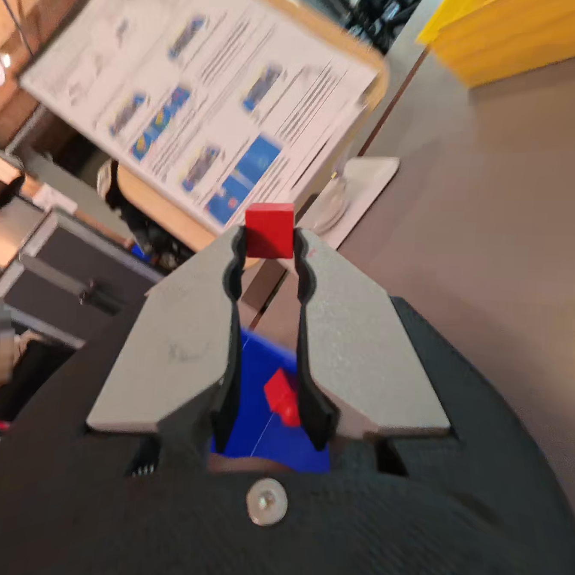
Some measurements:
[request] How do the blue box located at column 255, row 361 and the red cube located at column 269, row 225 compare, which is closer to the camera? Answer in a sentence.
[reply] Out of the blue box located at column 255, row 361 and the red cube located at column 269, row 225, closest to the camera is the red cube.
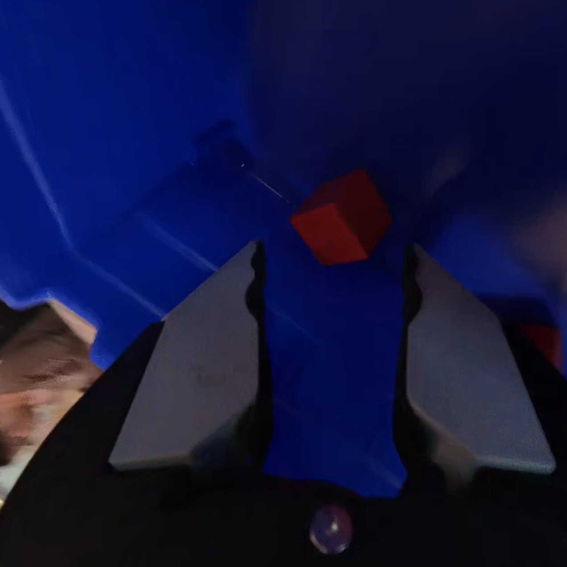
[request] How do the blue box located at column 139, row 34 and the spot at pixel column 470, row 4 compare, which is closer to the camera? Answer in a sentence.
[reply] Out of the blue box located at column 139, row 34 and the spot at pixel column 470, row 4, closest to the camera is the spot at pixel column 470, row 4.
